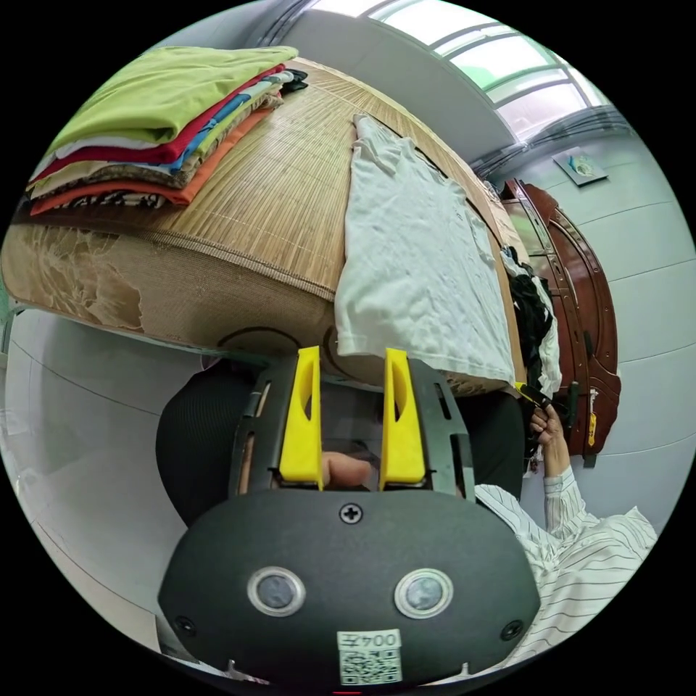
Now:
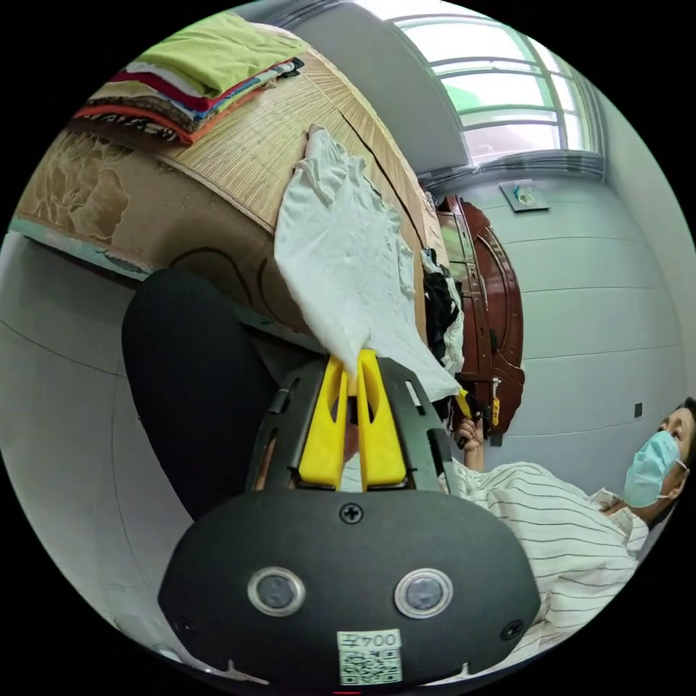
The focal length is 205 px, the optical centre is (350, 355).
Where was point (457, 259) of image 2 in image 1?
[536, 252]
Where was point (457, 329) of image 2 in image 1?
[553, 340]
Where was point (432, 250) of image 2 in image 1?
[511, 248]
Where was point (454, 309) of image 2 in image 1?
[548, 316]
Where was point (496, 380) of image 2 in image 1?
[593, 393]
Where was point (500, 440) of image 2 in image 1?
[594, 460]
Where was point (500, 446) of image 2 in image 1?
[593, 467]
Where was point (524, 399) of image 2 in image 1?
[620, 412]
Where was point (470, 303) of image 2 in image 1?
[560, 302]
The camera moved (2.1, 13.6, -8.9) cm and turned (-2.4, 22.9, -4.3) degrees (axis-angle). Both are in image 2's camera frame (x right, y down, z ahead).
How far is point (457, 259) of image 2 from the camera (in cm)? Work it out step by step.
Match in image 1: (536, 252)
Lens distortion: too large to triangulate
Estimated depth ≈ 209.9 cm
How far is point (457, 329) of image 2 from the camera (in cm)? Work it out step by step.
Match in image 1: (553, 340)
Lens distortion: too large to triangulate
Estimated depth ≈ 147.6 cm
